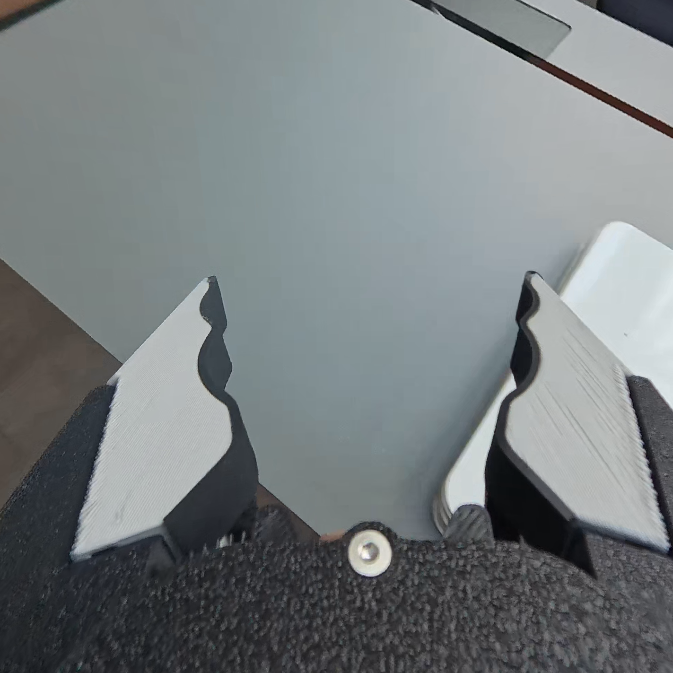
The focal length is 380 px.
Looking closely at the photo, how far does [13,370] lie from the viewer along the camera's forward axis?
1099mm

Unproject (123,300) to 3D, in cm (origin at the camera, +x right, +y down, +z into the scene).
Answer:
(-18.4, -3.4, 35.6)

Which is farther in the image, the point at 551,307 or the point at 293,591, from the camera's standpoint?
the point at 551,307

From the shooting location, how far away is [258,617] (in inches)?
1.95

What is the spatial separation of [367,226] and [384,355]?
0.442 ft

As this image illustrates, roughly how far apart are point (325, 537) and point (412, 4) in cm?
64.9

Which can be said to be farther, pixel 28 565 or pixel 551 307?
pixel 551 307

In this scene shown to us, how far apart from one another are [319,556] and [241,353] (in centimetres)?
29.3

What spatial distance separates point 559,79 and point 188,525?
24.12 inches

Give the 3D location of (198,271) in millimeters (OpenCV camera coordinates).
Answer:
(-124, -62, 363)

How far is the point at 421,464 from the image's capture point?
0.996ft

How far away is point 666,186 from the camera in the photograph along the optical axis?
1.266 ft

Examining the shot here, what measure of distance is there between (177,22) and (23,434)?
3.348 feet

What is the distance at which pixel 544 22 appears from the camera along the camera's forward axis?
479 millimetres

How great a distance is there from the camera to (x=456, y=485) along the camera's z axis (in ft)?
0.88

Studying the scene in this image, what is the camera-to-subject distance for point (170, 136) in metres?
0.42

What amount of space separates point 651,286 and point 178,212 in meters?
0.45

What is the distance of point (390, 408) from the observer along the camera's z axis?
0.32m

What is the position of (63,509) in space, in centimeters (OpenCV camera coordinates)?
(-4.2, 2.7, 6.7)

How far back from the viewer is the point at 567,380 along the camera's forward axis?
0.266ft
